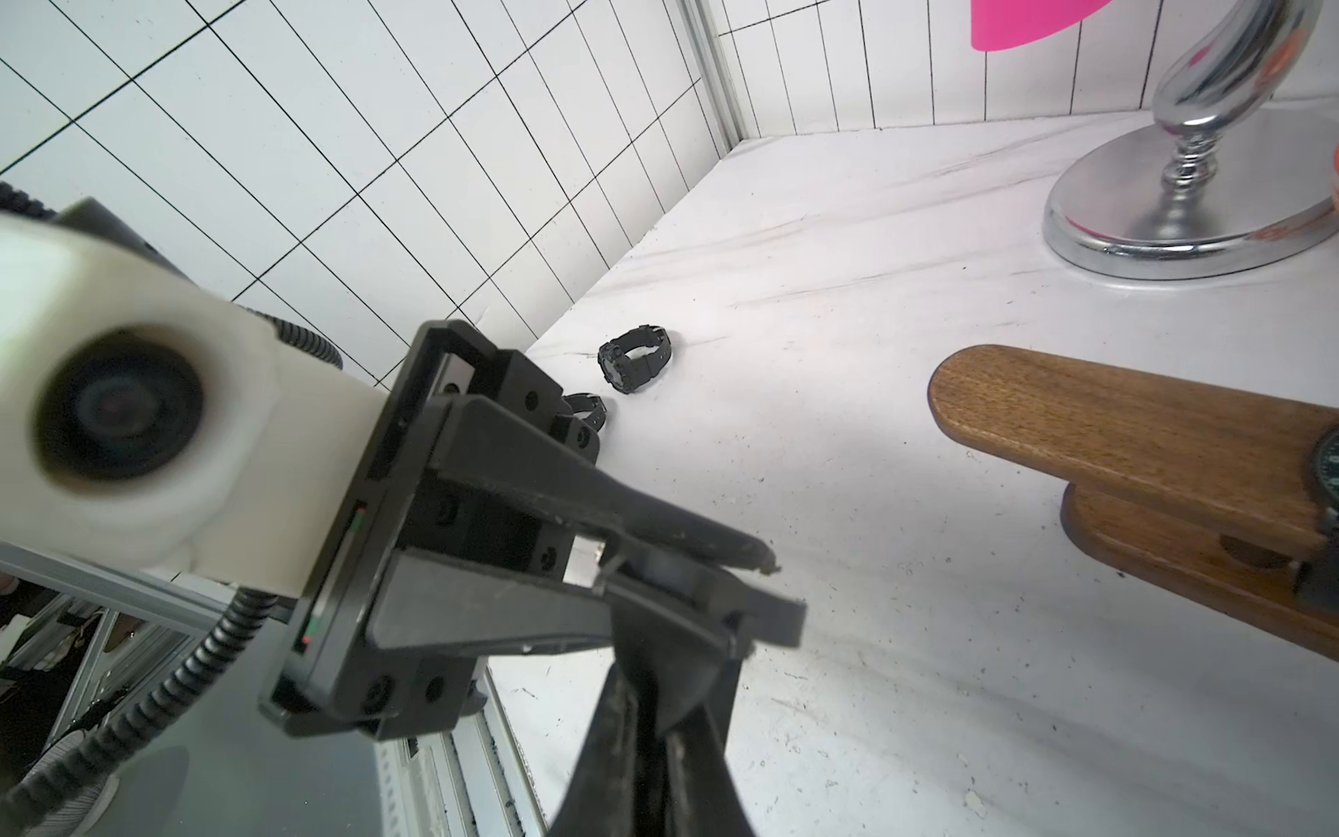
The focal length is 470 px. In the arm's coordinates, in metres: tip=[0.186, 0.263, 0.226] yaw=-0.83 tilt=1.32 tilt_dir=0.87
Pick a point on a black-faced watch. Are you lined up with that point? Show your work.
Black-faced watch: pixel (625, 370)
Spot straight below the gripper: below the picture
Offset right in the picture ~ -0.113 m
Offset up in the picture ~ 0.354 m
Picture right, in the arm's axes = (cos(yaw), sin(yaw)) = (cos(-0.83), sin(-0.83)) = (0.675, -0.738)
Picture up, in the arm's axes = (-sin(yaw), cos(yaw)) = (0.738, 0.675)
Move = offset right * picture right + offset up * picture up = -0.113 * (0.675, -0.738) + 0.354 * (0.738, 0.675) = (0.185, 0.322) m
New position = tip + move = (0.186, 0.263) + (0.185, 0.322) = (0.371, 0.585) m
Distance to move = sqrt(0.185**2 + 0.322**2) = 0.371 m
Lined up (within 0.02 m)? 0.371 >= 0.02, so no
